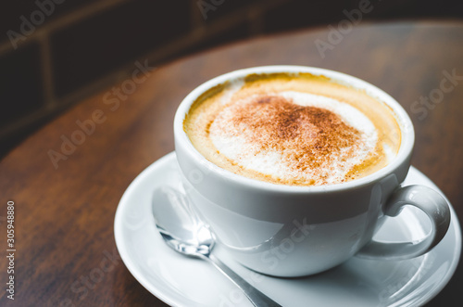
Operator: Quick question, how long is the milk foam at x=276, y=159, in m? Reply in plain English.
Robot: It comes to about 0.07 m.
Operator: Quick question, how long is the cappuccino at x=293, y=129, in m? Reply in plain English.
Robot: It comes to about 0.09 m.
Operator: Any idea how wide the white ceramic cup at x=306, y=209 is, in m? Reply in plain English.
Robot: 0.10 m
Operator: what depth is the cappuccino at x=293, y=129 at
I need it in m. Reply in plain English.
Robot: It's roughly 0.32 m from the lens.
